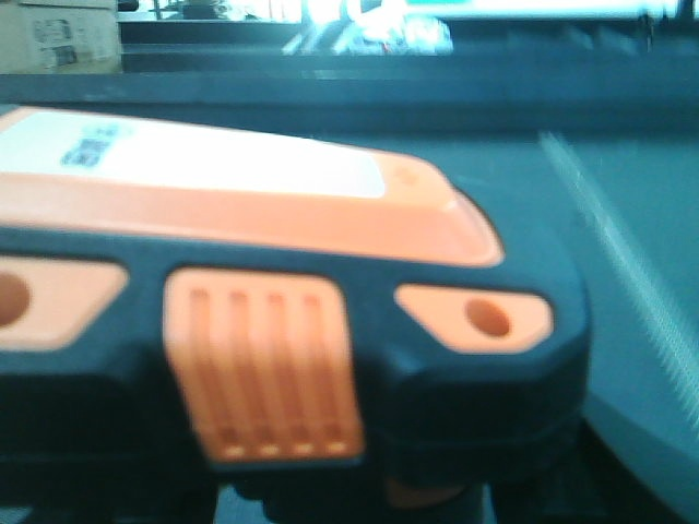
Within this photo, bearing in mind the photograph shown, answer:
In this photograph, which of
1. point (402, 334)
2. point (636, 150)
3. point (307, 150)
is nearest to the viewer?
point (402, 334)

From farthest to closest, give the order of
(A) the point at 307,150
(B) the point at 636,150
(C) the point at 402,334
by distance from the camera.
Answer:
(B) the point at 636,150, (A) the point at 307,150, (C) the point at 402,334

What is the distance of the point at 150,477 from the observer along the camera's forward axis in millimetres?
64

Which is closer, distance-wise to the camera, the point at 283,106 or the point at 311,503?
the point at 311,503

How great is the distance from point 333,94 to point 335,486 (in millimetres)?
657

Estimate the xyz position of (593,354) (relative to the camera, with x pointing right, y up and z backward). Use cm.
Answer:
(16.7, -7.4, -36.7)

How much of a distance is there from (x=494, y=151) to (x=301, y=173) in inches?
24.36

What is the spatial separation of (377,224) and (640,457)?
47mm

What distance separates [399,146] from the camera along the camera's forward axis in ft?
2.263

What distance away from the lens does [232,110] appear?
2.345 feet

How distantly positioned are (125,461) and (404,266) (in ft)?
0.129

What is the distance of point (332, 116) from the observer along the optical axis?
0.706 m

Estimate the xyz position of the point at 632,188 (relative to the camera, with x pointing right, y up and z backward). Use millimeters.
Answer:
(302, 60, -572)

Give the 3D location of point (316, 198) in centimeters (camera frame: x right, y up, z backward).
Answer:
(-0.4, 0.7, -7.7)

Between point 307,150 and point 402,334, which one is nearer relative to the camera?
point 402,334

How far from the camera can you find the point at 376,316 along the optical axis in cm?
6.4

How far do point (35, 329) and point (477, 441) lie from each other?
0.164 feet

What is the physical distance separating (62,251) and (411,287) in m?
0.041

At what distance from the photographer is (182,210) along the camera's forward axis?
7.1 cm

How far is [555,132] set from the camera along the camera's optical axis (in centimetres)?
69.0

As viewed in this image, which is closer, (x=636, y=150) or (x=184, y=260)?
(x=184, y=260)

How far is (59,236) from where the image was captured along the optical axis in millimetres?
64

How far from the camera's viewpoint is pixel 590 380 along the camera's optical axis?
349 mm
